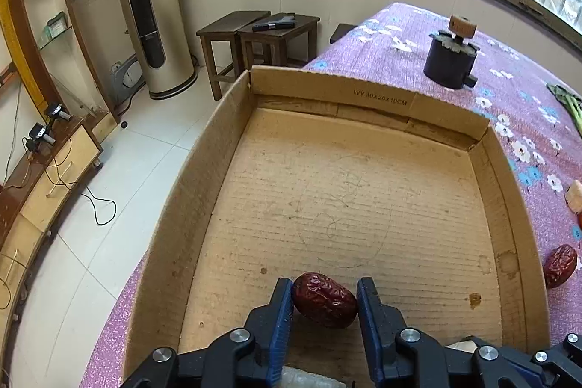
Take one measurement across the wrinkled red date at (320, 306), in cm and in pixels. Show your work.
Physical size ≈ 2.0 cm
Endpoints: (313, 321), (334, 281)
Size in pixels = √((334 - 313)² + (321 - 281)²) = 45 px
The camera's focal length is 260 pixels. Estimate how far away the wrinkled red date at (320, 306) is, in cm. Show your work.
Depth = focal length × physical size / size in pixels = 260 × 2.0 / 45 = 11.6 cm
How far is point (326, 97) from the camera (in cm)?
18.7
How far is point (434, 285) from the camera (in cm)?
14.3
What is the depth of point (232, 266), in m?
0.134
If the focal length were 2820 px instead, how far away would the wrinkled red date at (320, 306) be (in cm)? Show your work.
Depth = focal length × physical size / size in pixels = 2820 × 2.0 / 45 = 125.3 cm
